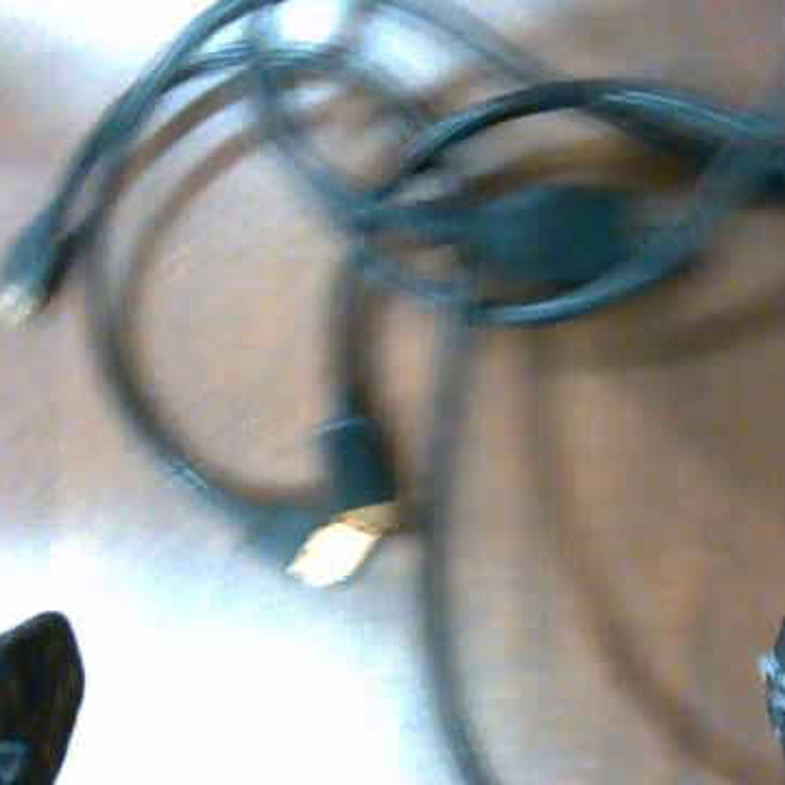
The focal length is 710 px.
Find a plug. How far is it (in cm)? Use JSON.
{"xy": [339, 546], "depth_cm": 17.1}
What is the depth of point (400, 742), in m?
0.16
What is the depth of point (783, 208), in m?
0.14
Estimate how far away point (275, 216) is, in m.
0.19
